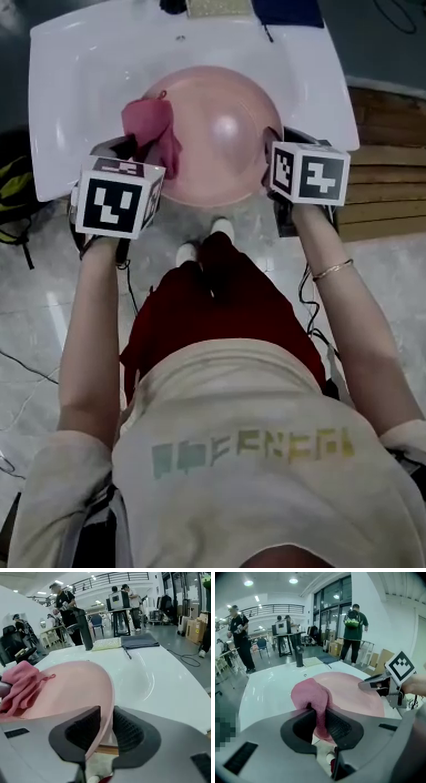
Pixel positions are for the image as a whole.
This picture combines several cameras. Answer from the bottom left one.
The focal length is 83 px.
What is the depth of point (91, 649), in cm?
37.4
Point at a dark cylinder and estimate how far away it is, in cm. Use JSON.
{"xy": [85, 631], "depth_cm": 33.5}
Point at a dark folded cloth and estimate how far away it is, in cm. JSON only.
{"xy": [140, 640], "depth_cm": 32.8}
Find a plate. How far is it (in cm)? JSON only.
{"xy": [65, 700], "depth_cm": 15.9}
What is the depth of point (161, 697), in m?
0.128
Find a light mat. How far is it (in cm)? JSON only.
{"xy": [107, 643], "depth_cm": 36.4}
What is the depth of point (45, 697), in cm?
16.1
